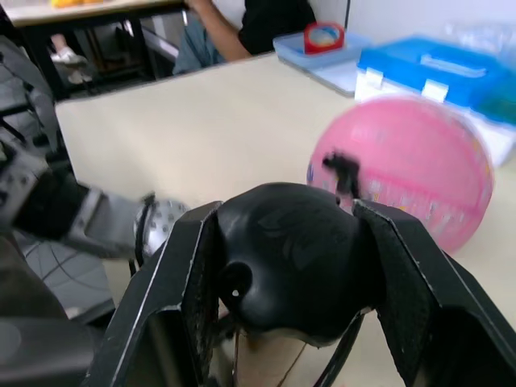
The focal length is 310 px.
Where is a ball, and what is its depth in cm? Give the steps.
Position in the image: (425, 163)
Edge pixels: (332, 123), (490, 200)
Size in pixels = √((490 - 332)² + (200 - 123)²) = 176 px
Physical size ≈ 15.7 cm
Depth = focal length · physical size / size in pixels = 310 · 15.7 / 176 = 27.7 cm
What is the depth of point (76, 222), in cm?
27.5
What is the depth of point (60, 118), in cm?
65.1
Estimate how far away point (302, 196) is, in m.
0.087
